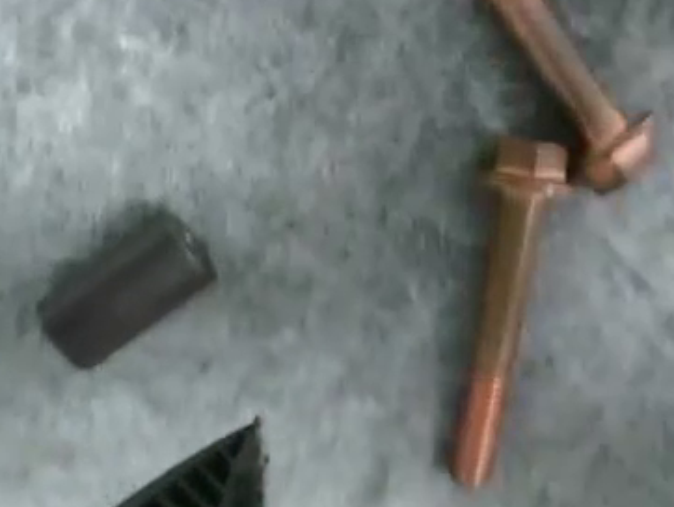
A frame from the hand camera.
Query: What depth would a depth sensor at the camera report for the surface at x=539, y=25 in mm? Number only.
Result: 173
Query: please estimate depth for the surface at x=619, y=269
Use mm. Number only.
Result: 185
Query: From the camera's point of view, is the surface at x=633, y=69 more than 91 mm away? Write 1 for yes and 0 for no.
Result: 1
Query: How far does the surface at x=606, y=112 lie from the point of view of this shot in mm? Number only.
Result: 174
